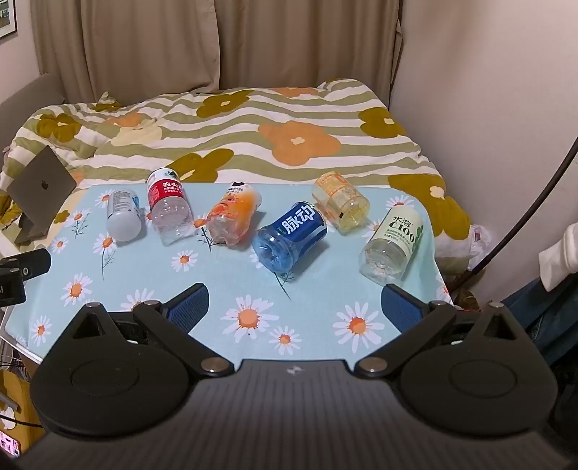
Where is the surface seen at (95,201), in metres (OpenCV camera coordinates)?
(-0.411, -0.048, 0.450)

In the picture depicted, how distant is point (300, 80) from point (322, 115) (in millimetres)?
507

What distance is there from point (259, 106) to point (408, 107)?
740mm

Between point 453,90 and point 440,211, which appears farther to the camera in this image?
point 453,90

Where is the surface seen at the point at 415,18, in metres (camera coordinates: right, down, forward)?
(0.585, -0.980, 0.900)

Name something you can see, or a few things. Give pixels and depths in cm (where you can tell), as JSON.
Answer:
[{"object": "white cup", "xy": [123, 214], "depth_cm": 35.5}, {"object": "blue cup", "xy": [290, 236], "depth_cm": 33.1}, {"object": "daisy-print table", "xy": [224, 289], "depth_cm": 34.1}, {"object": "red-label clear cup", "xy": [168, 209]}, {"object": "orange cup", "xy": [233, 215], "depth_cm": 35.8}, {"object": "yellow cup", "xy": [341, 204], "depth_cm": 38.6}]

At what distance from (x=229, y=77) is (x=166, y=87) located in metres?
0.375

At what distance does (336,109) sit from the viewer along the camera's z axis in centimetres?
112.1

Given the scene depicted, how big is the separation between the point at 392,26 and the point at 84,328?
5.101 feet

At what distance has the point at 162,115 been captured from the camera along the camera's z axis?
1.111 metres

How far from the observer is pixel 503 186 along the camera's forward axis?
64.3cm

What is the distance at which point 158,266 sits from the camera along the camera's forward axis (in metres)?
0.360

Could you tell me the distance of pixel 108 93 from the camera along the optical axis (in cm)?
130.9

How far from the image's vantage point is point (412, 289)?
345mm

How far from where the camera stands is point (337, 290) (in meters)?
0.347

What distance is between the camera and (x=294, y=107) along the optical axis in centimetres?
112.2

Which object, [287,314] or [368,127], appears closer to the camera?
[287,314]
